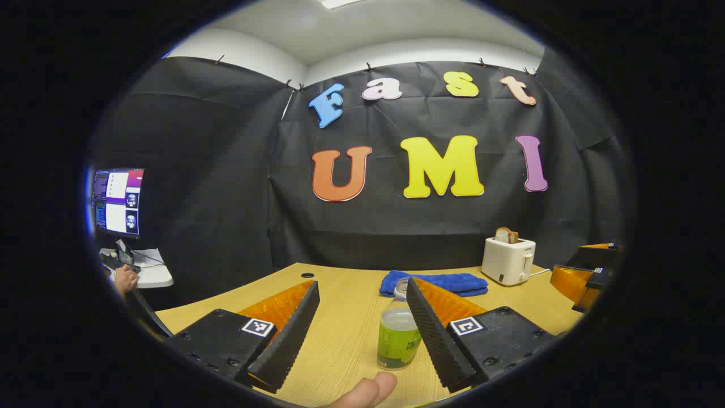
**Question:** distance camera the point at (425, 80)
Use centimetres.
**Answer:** around 69.1 cm

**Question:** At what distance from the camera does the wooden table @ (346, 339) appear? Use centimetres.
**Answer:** around 26.9 cm

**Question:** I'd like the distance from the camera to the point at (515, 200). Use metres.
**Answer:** around 0.570 m

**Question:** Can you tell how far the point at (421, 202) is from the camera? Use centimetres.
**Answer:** around 66.3 cm

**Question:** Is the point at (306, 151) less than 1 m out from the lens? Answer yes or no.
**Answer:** yes

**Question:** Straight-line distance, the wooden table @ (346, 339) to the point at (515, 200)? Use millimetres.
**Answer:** around 819 mm

